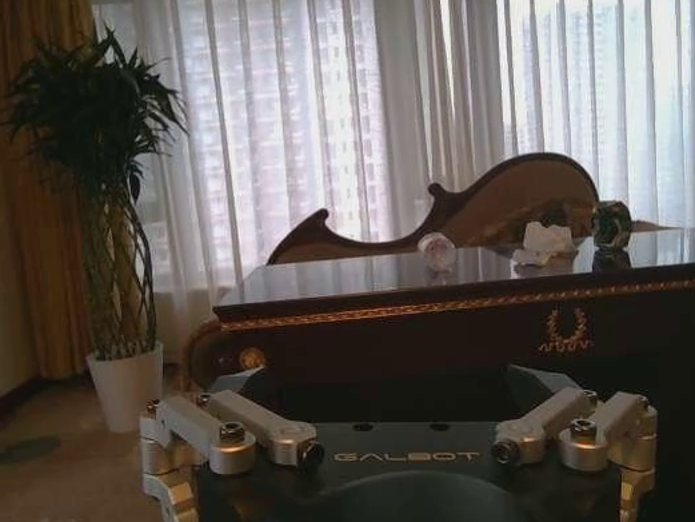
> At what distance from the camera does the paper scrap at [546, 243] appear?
Depth: 43 inches.
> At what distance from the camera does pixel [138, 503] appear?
Depth: 70 inches.
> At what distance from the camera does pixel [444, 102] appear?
Depth: 119 inches.
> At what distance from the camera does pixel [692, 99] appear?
Depth: 121 inches.
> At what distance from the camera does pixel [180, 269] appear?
Depth: 122 inches.
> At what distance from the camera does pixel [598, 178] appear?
Depth: 123 inches.
